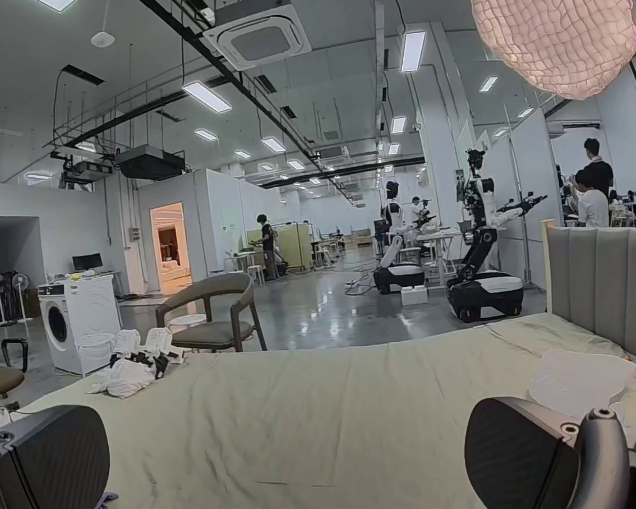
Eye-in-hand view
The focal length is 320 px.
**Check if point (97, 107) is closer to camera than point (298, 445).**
Nope.

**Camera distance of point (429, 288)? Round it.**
I'd estimate 4.0 m.

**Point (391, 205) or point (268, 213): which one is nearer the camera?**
That's point (391, 205).

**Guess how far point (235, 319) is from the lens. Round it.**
Approximately 1.7 m.

